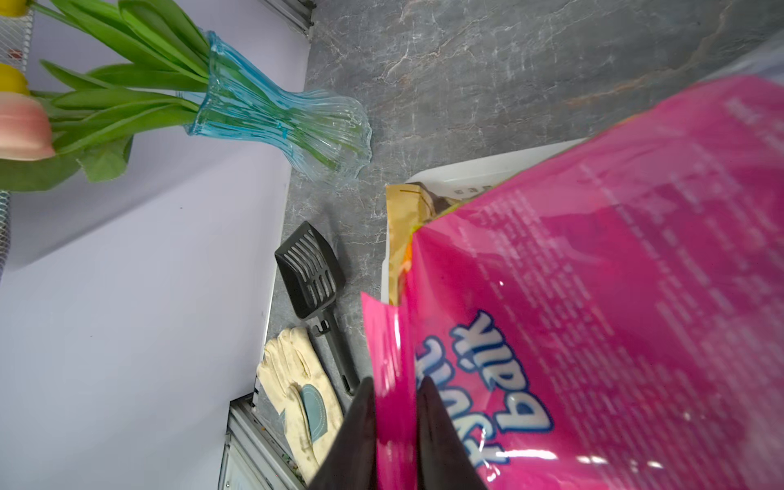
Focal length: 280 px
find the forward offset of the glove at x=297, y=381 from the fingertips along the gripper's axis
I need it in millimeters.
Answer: Approx. 220 mm.
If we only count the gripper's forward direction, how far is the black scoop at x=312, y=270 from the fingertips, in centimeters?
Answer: Approx. 27.8 cm.
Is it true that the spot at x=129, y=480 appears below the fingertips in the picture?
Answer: Yes.
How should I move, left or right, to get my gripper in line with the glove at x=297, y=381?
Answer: Left.
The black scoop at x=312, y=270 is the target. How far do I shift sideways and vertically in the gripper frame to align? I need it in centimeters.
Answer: 12.1 cm to the left, 13.1 cm down.
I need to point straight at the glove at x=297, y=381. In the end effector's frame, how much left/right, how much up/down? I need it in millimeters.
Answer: 148 mm to the left, 280 mm down.
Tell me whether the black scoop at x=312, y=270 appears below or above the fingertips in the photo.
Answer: Above.
